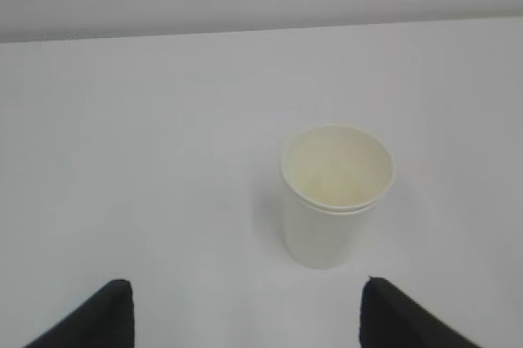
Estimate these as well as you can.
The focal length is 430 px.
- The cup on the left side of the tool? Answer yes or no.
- no
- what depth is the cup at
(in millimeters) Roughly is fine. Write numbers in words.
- three hundred six millimetres
